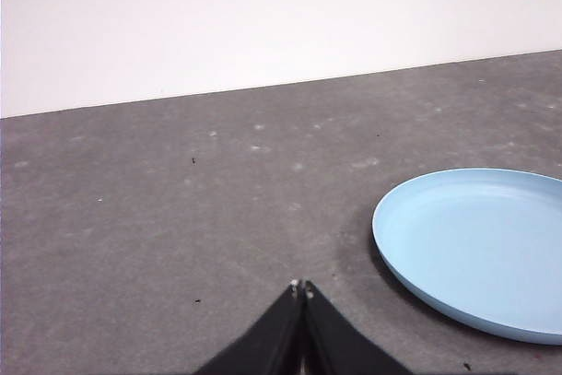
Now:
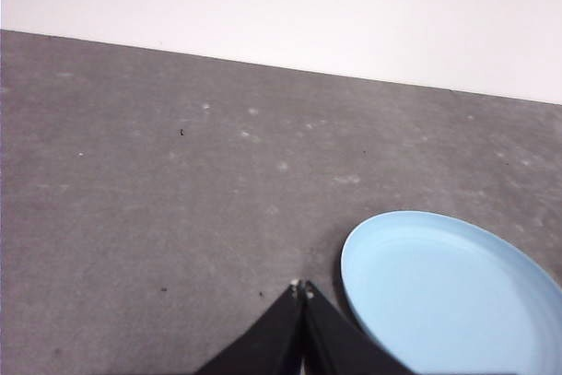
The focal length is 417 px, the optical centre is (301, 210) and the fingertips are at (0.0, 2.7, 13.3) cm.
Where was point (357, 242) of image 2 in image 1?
[387, 215]
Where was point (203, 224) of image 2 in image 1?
[227, 234]
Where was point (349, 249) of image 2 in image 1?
[379, 223]
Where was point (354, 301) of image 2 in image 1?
[399, 270]
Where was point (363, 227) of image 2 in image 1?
[388, 198]
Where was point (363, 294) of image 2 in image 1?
[407, 260]
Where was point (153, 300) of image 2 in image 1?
[188, 313]
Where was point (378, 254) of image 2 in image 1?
[412, 222]
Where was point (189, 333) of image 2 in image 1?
[229, 336]
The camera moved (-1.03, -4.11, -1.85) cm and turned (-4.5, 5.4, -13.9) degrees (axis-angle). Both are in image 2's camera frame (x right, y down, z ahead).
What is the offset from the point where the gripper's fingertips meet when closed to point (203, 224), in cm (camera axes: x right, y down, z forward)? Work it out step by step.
In image 1: (227, 234)
Lens distortion: small
With the camera's turn undone = (227, 234) rotated by (4.5, -5.4, 13.9) degrees = (186, 178)
Disparity in y = 178 - 224 = -46 px
Pixels from centre = 178 - 210 = -32 px
Depth = (focal length × move down - pixels from centre × move ahead) / disparity = (417 × (-4.11) - (-32) × (-1.85)) / (-46) = (-1713.87 - 59.2) / (-46) = -1773.07 / (-46) = 38.5 cm
Right of the camera = (x - centre x) × depth / focal length = (203 - 301) × 38.5 / 417 = -9.0 cm
Down from the camera = (y - centre y) × depth / focal length = (224 - 210) × 38.5 / 417 = 1.3 cm
From the fingertips = (right, down, depth) - fingertips = (-9.0, 1.3, 38.5) - (0.0, 2.7, 13.3) = (-9.0, -1.4, 25.2) cm
Between the fingers? no
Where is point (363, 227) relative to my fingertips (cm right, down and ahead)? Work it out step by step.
In image 1: (388, 198)
Lens distortion: small
With the camera's turn undone = (388, 198) rotated by (4.5, -5.4, 13.9) degrees = (353, 182)
Disparity in y = 182 - 227 = -45 px
Pixels from centre = 182 - 210 = -28 px
Depth = (focal length × move down - pixels from centre × move ahead) / disparity = (417 × (-4.11) - (-28) × (-1.85)) / (-45) = (-1713.87 - 51.8) / (-45) = -1765.67 / (-45) = 39.2 cm
Right of the camera = (x - centre x) × depth / focal length = (363 - 301) × 39.2 / 417 = 5.8 cm
Down from the camera = (y - centre y) × depth / focal length = (227 - 210) × 39.2 / 417 = 1.6 cm
From the fingertips = (right, down, depth) - fingertips = (5.8, 1.6, 39.2) - (0.0, 2.7, 13.3) = (5.8, -1.1, 25.9) cm
Between the fingers? no
